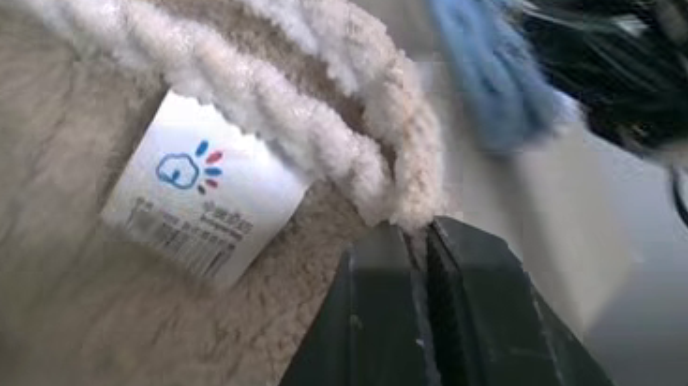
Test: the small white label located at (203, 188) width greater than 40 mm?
no
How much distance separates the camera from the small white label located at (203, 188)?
119 mm.
